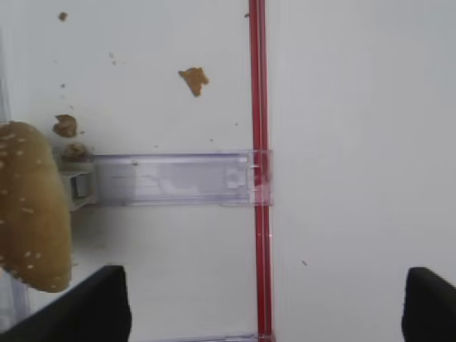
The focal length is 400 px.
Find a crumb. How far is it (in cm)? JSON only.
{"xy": [64, 128], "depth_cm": 25.7}
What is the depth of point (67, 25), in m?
0.25
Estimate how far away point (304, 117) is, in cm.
27.2
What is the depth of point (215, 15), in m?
0.26
